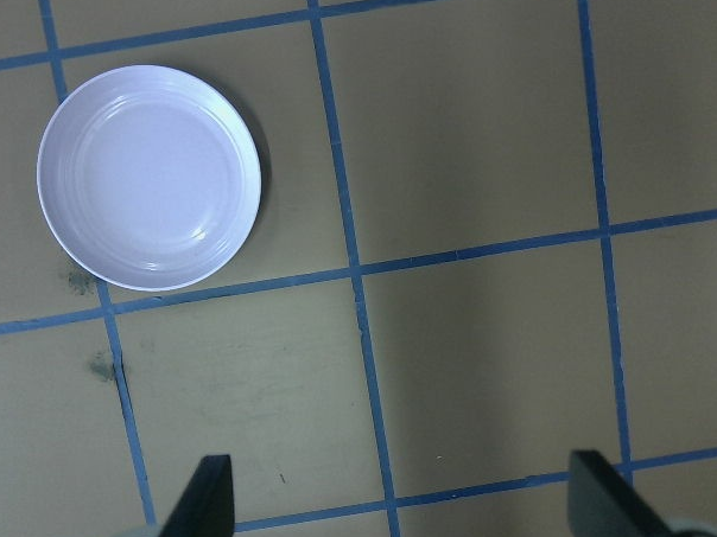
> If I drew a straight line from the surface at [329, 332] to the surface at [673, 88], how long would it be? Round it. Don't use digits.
thirty-nine centimetres
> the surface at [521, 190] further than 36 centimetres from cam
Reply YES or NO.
YES
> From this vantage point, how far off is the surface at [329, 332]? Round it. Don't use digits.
fifty-three centimetres
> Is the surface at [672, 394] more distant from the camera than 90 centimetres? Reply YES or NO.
NO
